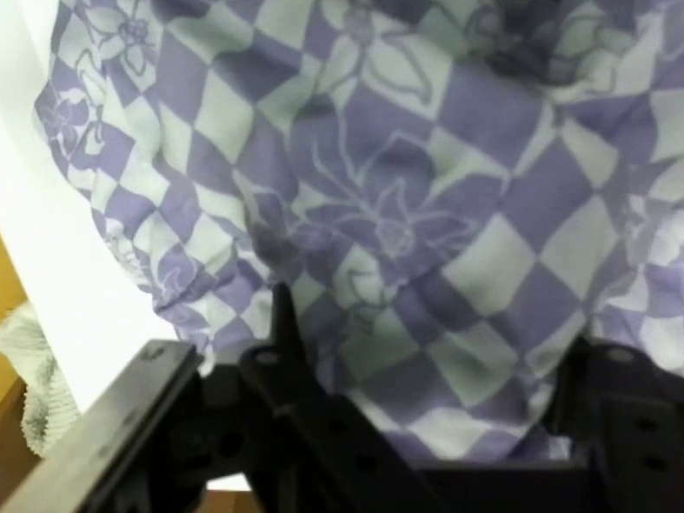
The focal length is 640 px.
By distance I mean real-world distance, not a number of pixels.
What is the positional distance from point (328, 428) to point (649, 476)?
4.3cm

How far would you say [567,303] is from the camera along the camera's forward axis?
0.412ft

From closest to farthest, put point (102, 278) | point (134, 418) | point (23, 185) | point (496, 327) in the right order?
1. point (134, 418)
2. point (496, 327)
3. point (23, 185)
4. point (102, 278)

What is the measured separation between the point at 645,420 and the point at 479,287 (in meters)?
0.038

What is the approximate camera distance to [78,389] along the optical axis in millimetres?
309

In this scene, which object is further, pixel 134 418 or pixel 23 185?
pixel 23 185

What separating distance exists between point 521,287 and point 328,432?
2.04 inches

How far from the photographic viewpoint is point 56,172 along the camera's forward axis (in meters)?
0.242

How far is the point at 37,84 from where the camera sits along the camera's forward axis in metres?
0.220

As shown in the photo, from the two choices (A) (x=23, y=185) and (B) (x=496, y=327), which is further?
(A) (x=23, y=185)

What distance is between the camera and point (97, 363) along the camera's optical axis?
300 mm

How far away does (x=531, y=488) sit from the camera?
93 millimetres

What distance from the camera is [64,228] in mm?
257

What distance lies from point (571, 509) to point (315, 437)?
0.036 meters

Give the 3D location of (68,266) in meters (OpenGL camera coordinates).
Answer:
(-0.118, -0.004, -0.268)

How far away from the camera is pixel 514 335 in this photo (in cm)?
12.7

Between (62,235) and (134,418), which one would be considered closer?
(134,418)

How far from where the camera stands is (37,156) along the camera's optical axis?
237 mm

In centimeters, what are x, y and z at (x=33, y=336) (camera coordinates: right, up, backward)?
(-21.1, -5.5, -42.3)

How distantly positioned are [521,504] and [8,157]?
22.4 cm

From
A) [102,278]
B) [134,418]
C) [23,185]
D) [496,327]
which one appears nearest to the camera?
[134,418]

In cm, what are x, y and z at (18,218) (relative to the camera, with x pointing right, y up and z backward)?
(-13.2, 1.6, -25.2)
